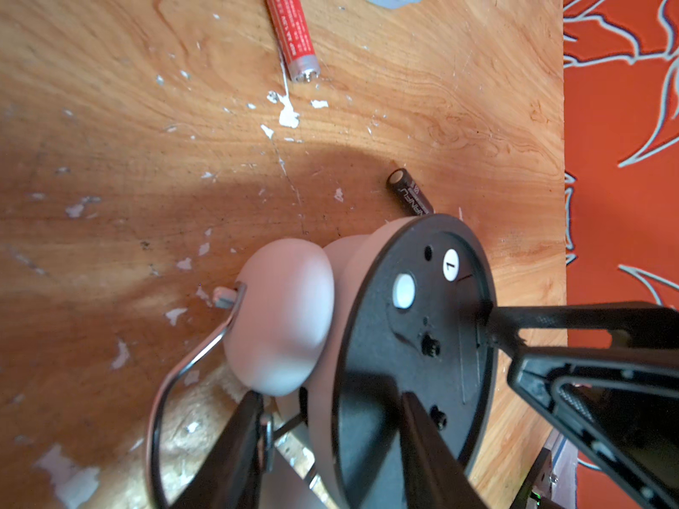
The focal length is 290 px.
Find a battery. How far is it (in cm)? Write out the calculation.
Position in the image: (296, 25)
Endpoints: (279, 43), (309, 34)
Span in pixels = sqrt((309 - 279)**2 + (43 - 34)**2) = 31 px
True span ~ 1.3 cm
Depth = focal length * true span / span in pixels = 290 * 1.3 / 31 = 12.2 cm
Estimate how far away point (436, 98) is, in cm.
20.5
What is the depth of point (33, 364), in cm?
7.5
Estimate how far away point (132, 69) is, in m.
0.088
